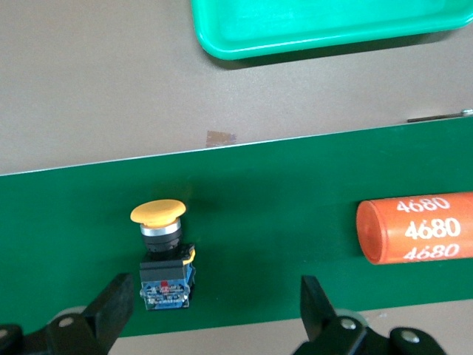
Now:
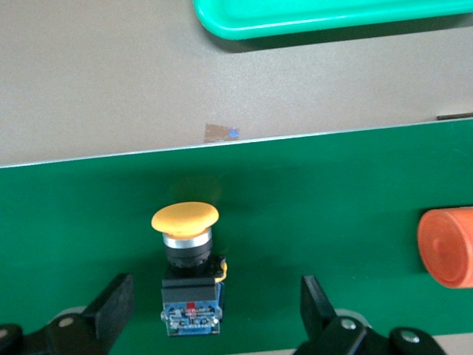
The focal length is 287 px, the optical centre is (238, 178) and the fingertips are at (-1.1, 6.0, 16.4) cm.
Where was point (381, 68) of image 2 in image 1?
[357, 79]
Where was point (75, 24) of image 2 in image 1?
[95, 48]
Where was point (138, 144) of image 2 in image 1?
[149, 150]
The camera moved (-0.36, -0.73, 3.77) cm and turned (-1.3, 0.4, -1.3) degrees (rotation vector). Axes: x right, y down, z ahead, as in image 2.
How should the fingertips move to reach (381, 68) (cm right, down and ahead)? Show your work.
Same point in image 1: (357, 79)
Lens distortion: small
Corrected for the turn = (357, 79) rotated by (1.3, -0.4, 1.3) degrees = (358, 75)
Shift in x = 358 − 381 = -23 px
Pixels from centre = 358 − 238 = 120 px
Depth = (focal length × move right − pixels from centre × move ahead) ÷ shift = (287 × (-0.36) − 120 × 3.77) ÷ (-23) = (-103.32 − 452.4) ÷ (-23) = -555.72 ÷ (-23) = 24.2 cm
Right of the camera ≈ 12.3 cm
Down from the camera ≈ -9.4 cm
From the fingertips = (right, down, depth) − fingertips = (12.3, -9.4, 24.2) − (-1.1, 6.0, 16.4) = (13.4, -15.4, 7.8) cm
Between the fingers? no
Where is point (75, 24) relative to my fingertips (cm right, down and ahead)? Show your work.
Same point in image 1: (95, 48)
Lens distortion: small
Corrected for the turn = (95, 48) rotated by (1.3, -0.4, 1.3) degrees = (94, 36)
Shift in x = 94 − 75 = 19 px
Pixels from centre = 94 − 238 = -144 px
Depth = (focal length × move right − pixels from centre × move ahead) ÷ shift = (287 × (-0.36) − (-144) × 3.77) ÷ 19 = (-103.32 − (-542.88)) ÷ 19 = 439.56 ÷ 19 = 23.1 cm
Right of the camera ≈ -13.3 cm
Down from the camera ≈ -12.6 cm
From the fingertips = (right, down, depth) − fingertips = (-13.3, -12.6, 23.1) − (-1.1, 6.0, 16.4) = (-12.2, -18.6, 6.7) cm
Between the fingers? no
